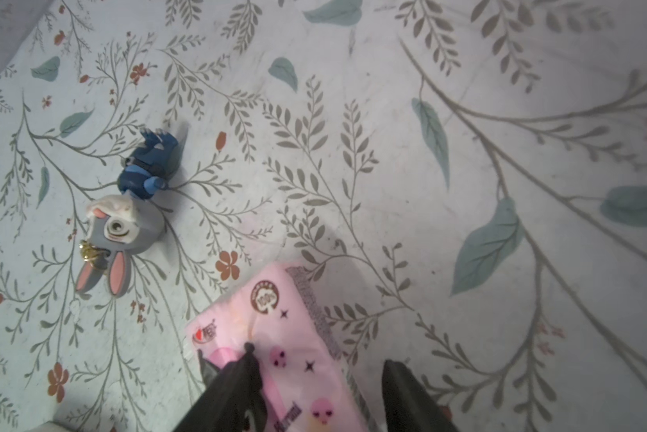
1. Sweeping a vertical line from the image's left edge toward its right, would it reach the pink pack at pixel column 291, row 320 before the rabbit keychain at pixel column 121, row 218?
No.
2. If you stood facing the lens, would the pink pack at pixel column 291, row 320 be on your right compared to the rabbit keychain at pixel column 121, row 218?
No.
